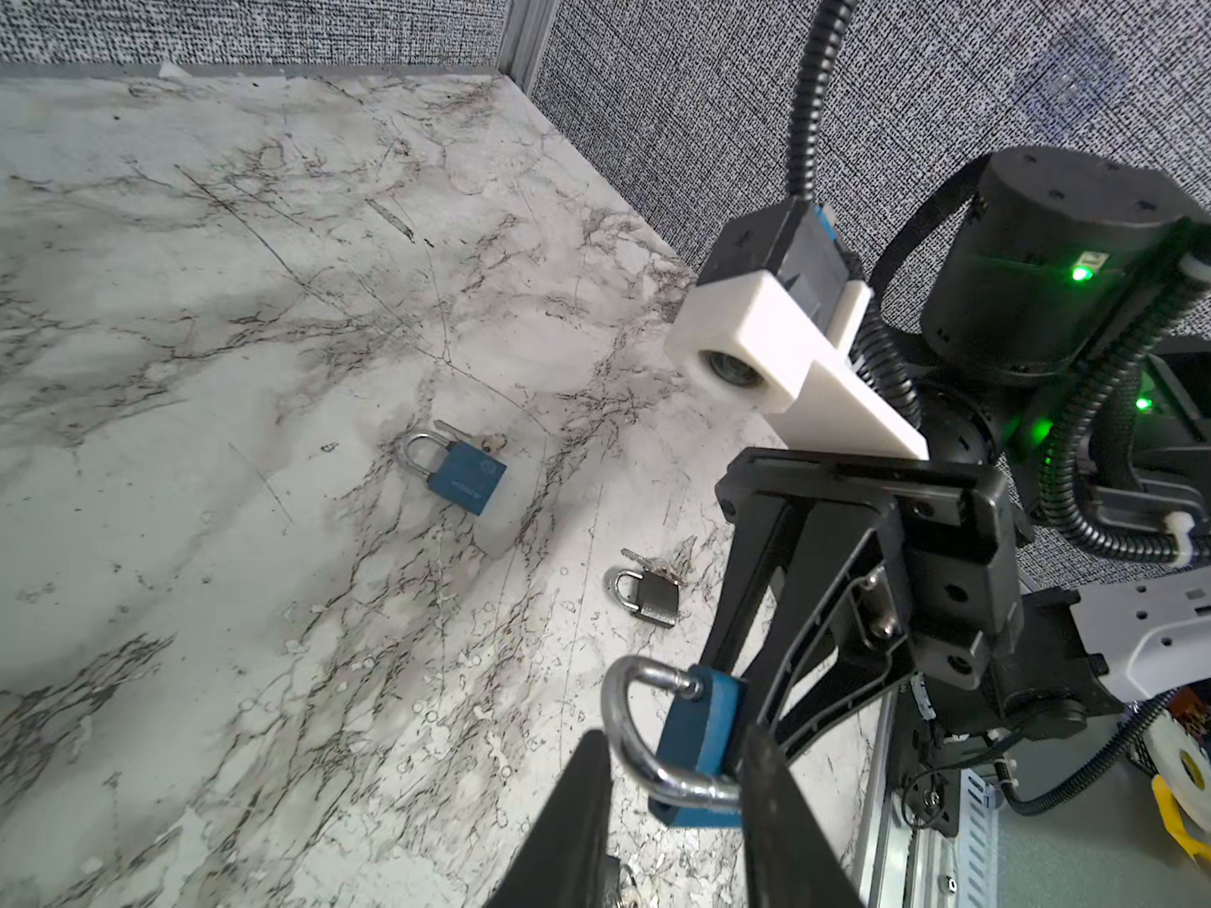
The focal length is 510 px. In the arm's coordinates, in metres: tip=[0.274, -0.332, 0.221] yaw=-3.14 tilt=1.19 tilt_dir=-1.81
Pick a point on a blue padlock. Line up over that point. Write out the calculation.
Blue padlock: at (467, 477)
Going straight down, the gripper lands at: (434, 840)
Gap right in the image ≈ -0.030 m, ignoring height (the point only appears right of the landing spot because of the viewpoint)
Gap up in the image ≈ 0.172 m
Image right, in the arm's axes = (cos(yaw), sin(yaw)) = (cos(-3.14), sin(-3.14)) = (-1.000, -0.002)
Image up, in the arm's axes = (-sin(yaw), cos(yaw)) = (0.002, -1.000)
Move = gap right · image right + gap up · image up = -0.030 · (-1.000, -0.002) + 0.172 · (0.002, -1.000) = (0.030, -0.172) m
Target = tip + move = (0.274, -0.332) + (0.030, -0.172) = (0.304, -0.504) m
Length of the move = √(0.030² + (-0.172)²) = 0.175 m
Lined up before moving (within 0.02 m)? 0.175 ≥ 0.02, so no
